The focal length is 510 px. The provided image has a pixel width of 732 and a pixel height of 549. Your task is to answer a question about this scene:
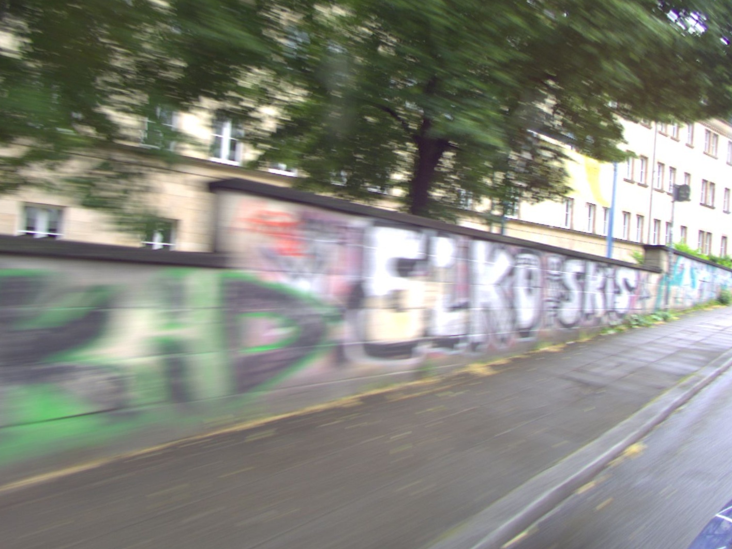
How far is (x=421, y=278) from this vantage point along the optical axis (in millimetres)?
5559

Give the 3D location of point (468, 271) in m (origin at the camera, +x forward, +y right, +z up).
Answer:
(6.29, 1.22, 0.04)

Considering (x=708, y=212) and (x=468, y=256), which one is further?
(x=708, y=212)

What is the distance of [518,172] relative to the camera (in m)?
8.58

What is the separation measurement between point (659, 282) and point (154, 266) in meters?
12.6

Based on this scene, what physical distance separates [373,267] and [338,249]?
522mm

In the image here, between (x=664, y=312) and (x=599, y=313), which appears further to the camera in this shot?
(x=664, y=312)

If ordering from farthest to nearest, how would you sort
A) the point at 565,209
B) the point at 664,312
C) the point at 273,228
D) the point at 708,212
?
the point at 708,212
the point at 565,209
the point at 664,312
the point at 273,228

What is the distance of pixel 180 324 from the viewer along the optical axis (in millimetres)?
3438

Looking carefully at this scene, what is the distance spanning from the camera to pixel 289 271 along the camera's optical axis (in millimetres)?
4171

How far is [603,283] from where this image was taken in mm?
9877

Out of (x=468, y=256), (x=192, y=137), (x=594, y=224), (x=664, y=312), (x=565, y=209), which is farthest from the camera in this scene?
(x=594, y=224)

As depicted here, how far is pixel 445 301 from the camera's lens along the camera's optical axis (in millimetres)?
5946

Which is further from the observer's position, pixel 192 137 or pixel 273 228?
pixel 192 137

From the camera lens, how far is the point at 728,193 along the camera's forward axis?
145ft

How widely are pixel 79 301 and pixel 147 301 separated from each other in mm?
436

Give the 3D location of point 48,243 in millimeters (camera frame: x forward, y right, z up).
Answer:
(2738, -1785, 166)

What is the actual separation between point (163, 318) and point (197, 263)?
1.41 ft

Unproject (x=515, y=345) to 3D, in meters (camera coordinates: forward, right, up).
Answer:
(7.30, 2.03, -0.94)

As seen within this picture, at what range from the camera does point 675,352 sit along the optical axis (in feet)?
27.6

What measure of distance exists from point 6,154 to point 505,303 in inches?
329

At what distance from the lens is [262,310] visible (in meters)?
3.97

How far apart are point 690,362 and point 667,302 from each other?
6335 millimetres
